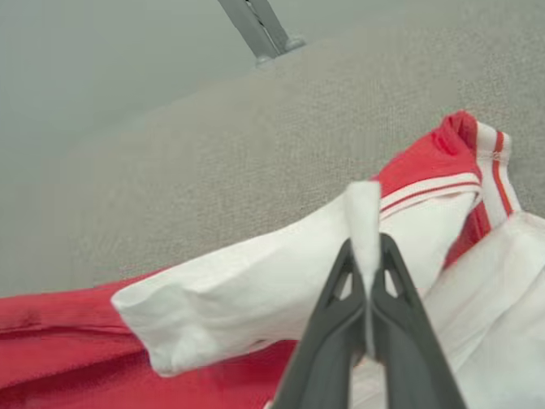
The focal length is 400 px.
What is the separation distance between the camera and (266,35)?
29.31 inches

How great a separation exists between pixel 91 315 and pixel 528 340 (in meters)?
0.205

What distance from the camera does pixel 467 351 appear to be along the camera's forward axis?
14.5cm

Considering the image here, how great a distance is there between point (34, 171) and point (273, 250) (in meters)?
0.509

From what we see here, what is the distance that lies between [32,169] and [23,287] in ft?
0.785

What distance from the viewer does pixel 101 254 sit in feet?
1.103

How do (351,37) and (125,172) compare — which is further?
(125,172)

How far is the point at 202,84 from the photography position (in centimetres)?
82.7

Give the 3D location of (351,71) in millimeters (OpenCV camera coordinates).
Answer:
(64, -109, 324)

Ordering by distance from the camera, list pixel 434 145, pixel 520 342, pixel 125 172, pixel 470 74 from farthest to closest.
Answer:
1. pixel 125 172
2. pixel 470 74
3. pixel 434 145
4. pixel 520 342

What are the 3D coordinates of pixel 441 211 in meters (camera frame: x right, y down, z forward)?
(0.061, 0.002, 0.136)

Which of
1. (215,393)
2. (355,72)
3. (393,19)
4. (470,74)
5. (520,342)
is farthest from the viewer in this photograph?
(393,19)

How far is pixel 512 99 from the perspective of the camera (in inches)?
8.61

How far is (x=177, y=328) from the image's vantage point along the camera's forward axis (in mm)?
157

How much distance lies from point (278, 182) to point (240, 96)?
14.8cm

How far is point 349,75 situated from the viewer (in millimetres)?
322

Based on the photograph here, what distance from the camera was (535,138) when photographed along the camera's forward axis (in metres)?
0.195

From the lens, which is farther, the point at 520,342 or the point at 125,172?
the point at 125,172

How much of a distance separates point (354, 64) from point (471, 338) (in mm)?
250

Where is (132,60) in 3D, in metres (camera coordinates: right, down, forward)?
(-0.255, -0.268, 0.810)

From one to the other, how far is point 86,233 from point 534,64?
365 millimetres

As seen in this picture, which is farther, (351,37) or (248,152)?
(351,37)

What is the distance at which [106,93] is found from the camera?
87.6 cm
